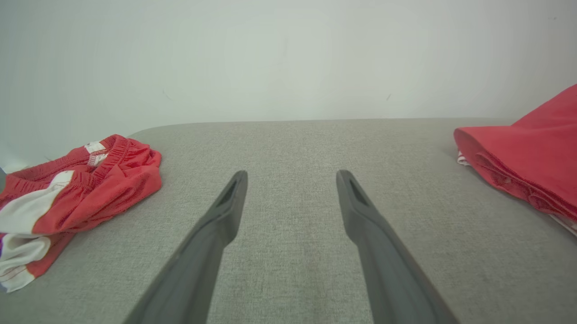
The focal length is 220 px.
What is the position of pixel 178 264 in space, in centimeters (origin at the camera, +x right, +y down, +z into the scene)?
(-3.1, 2.7, 6.2)

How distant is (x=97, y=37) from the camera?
1.608ft

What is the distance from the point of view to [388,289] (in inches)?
2.45

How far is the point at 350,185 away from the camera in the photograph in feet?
0.325

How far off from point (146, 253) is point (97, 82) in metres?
0.585

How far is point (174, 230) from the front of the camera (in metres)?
0.214

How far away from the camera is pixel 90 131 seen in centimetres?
61.2

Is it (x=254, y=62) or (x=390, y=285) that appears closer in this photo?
(x=390, y=285)

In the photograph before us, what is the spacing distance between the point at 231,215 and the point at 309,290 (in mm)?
119

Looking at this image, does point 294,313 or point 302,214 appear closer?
point 294,313

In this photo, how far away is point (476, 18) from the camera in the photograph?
472 millimetres

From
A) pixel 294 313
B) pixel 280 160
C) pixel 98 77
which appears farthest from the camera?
pixel 98 77

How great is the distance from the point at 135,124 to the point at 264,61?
40.3 cm

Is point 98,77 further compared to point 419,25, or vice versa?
point 98,77

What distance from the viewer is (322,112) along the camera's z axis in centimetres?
59.0

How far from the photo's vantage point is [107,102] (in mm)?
571

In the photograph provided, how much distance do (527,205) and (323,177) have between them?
0.218 m

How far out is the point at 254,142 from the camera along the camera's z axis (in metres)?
0.352

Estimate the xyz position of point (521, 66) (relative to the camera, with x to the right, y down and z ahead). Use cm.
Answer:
(60.2, -27.1, 52.4)

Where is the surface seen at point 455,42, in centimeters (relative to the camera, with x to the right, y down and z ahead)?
(39.8, -30.8, 49.9)

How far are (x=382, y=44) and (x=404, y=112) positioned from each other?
187 millimetres

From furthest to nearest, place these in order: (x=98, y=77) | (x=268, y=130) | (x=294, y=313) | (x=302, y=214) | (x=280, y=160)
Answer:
(x=98, y=77), (x=268, y=130), (x=280, y=160), (x=302, y=214), (x=294, y=313)

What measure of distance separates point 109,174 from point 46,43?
53.7 centimetres
